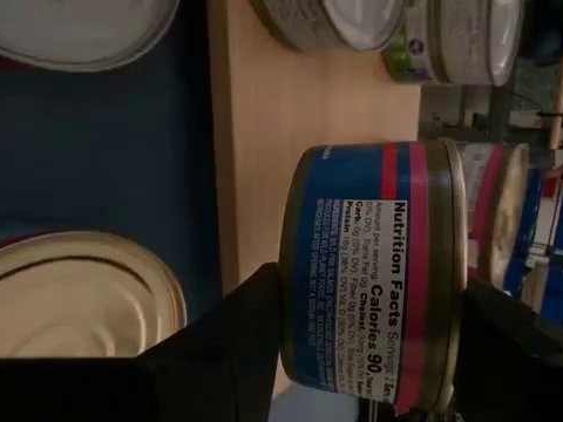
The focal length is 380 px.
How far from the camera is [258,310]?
0.247 ft

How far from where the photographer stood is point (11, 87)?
13.6 cm

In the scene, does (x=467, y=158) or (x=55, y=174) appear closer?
(x=55, y=174)

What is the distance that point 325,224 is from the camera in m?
0.093

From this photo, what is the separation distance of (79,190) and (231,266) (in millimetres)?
67

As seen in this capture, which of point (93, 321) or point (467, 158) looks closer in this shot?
point (93, 321)

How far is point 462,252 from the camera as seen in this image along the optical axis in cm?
8.4

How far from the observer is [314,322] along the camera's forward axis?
0.091 meters

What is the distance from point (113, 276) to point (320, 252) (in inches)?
2.93

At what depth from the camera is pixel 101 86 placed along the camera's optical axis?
15.7cm

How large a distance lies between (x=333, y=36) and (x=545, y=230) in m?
4.802

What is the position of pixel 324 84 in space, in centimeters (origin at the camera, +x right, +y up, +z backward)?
(2.2, 6.4, -19.2)

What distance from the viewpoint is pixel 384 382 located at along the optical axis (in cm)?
9.0

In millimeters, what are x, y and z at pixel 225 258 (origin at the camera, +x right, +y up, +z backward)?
(-24, -21, -171)

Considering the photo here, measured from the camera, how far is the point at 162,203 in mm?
186

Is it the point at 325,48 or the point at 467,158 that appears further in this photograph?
the point at 467,158

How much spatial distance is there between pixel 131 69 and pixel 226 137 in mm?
51

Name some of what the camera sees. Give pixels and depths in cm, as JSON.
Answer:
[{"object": "blue-and-red tin", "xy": [368, 270], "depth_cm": 8.7}]
